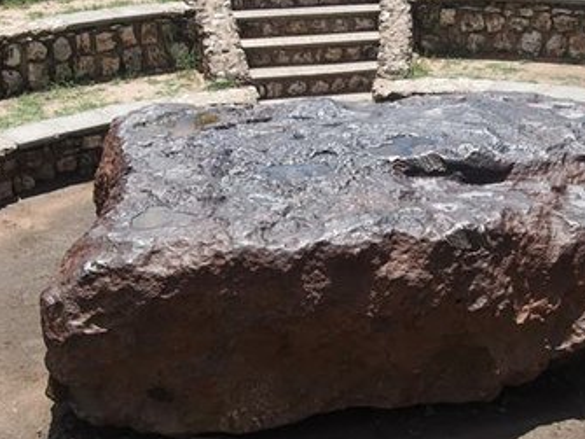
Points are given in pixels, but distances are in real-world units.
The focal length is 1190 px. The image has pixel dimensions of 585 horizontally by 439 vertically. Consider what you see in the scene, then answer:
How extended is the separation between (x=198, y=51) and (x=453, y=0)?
2516 millimetres

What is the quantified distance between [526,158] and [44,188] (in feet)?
14.3

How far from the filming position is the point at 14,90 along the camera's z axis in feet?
35.2

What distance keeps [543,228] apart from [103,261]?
2209mm

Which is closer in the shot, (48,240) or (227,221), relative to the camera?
(227,221)

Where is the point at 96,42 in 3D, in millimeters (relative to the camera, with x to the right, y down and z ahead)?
(-1808, -1632, 11002)

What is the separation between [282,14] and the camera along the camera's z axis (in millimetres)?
11474

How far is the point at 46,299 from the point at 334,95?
223 inches

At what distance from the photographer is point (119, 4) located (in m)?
11.8

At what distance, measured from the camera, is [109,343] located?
5.63 m

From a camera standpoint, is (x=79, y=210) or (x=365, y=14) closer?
(x=79, y=210)

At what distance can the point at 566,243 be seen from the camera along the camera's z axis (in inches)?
237

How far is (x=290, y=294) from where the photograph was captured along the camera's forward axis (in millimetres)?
5653

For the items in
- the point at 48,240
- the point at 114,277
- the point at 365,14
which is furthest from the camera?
the point at 365,14

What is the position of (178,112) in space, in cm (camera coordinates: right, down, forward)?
(-70, -66, 735)

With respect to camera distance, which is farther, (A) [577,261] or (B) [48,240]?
(B) [48,240]

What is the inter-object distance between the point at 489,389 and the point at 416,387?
38cm

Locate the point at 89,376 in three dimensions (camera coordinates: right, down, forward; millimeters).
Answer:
(-968, 751, 5730)

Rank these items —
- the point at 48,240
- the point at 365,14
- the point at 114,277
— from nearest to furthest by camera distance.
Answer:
the point at 114,277
the point at 48,240
the point at 365,14

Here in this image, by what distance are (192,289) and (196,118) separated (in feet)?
6.26

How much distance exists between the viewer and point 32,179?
30.7ft

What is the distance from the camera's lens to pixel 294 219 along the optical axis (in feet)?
19.1

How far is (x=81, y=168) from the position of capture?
9.56 meters
